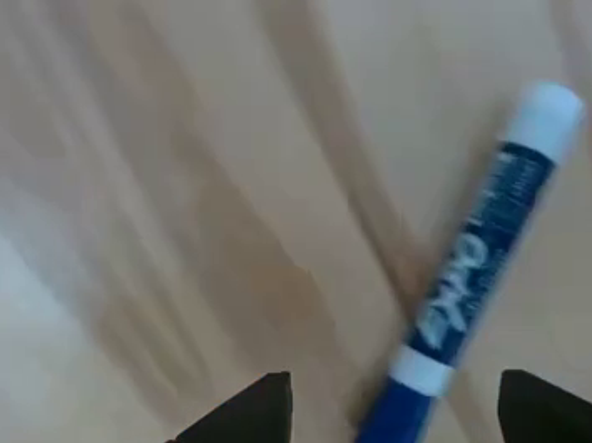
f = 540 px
Moving straight along its axis, the tool tip reaches the level of the blue marker after 4.9 cm.
Relative to the jaws, the side-to-side position of the blue marker is 2.3 cm to the right.
From the hand camera's perspective, the blue marker is offset from the gripper centerline by 0.8 cm up.
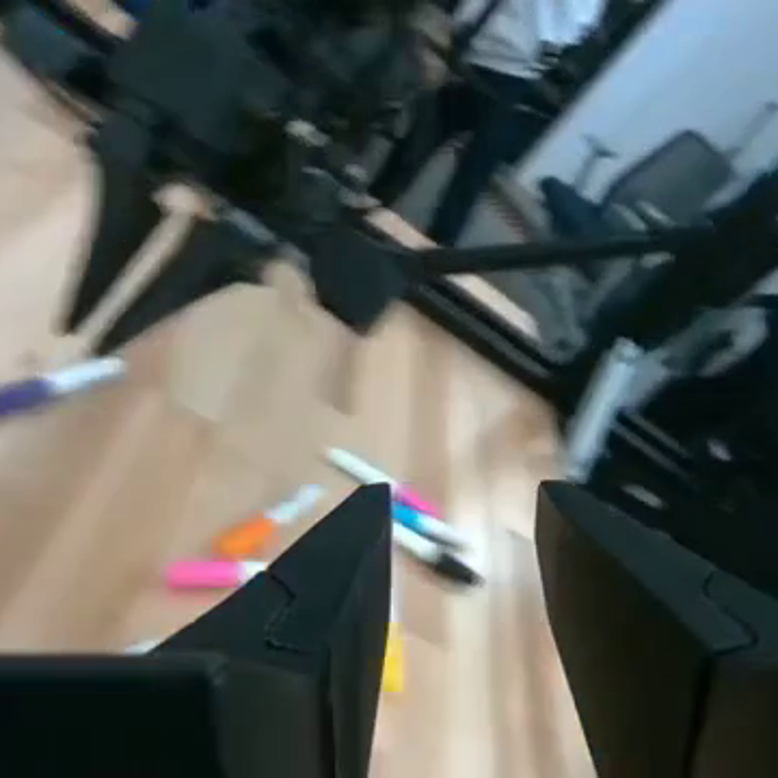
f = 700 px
Moving straight along its axis, the tool tip reaches the level of the purple marker located at (46, 390) after 22.3 cm.
Relative to the jaws, the side-to-side position of the purple marker located at (46, 390) is 18.7 cm to the left.
